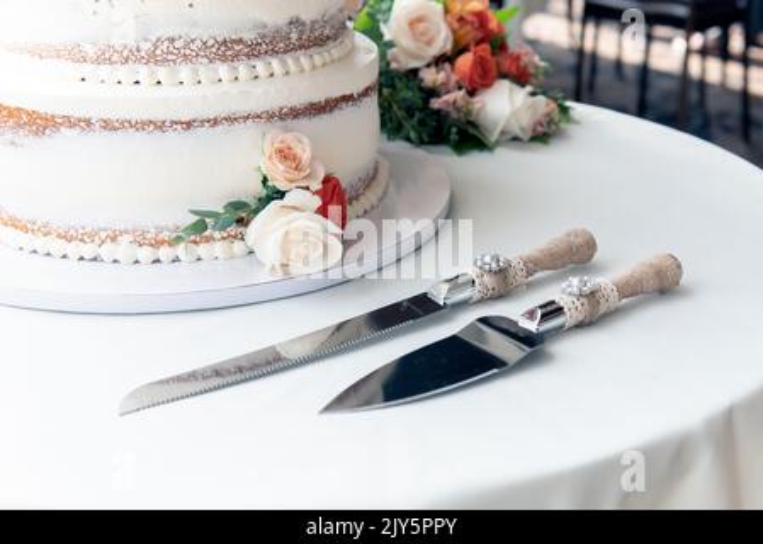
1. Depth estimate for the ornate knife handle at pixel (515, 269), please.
Around 95.9cm.
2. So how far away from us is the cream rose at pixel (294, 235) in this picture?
Estimated at 95.0cm.
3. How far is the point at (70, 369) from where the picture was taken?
About 87.6cm from the camera.
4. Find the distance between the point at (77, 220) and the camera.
It's roughly 98.7cm from the lens.
